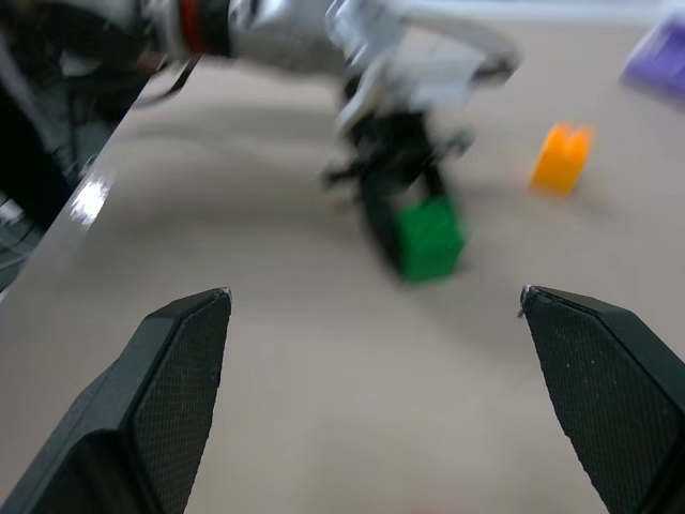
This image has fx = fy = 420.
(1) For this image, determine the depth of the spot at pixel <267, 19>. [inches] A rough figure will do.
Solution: Somewhere near 11 inches.
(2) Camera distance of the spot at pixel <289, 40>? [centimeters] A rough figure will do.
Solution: 28 centimeters from the camera.
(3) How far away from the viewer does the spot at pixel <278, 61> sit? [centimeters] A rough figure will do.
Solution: Maybe 30 centimeters.
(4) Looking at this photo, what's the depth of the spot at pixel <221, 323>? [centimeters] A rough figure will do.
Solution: 9 centimeters.
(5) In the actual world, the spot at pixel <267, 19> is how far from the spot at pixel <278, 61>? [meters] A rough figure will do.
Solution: approx 0.03 meters
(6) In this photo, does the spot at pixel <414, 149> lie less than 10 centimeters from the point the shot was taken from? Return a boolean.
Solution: false
